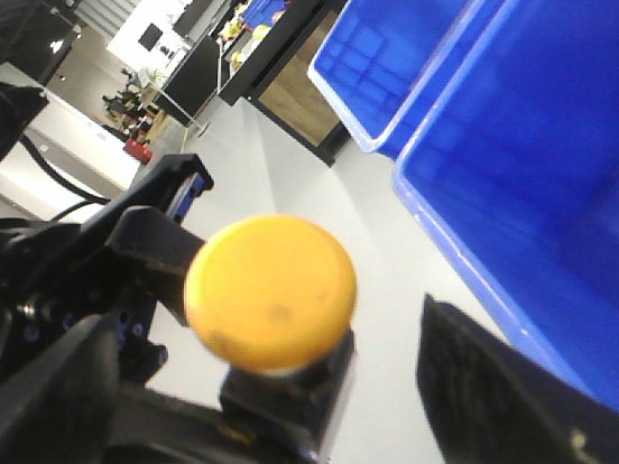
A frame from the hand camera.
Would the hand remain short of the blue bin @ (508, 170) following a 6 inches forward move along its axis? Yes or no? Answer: yes
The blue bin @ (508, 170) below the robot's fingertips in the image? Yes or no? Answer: no
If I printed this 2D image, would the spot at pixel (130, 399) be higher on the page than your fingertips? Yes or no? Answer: no
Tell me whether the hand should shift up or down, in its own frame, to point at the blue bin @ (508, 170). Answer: down
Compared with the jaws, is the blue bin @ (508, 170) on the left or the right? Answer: right
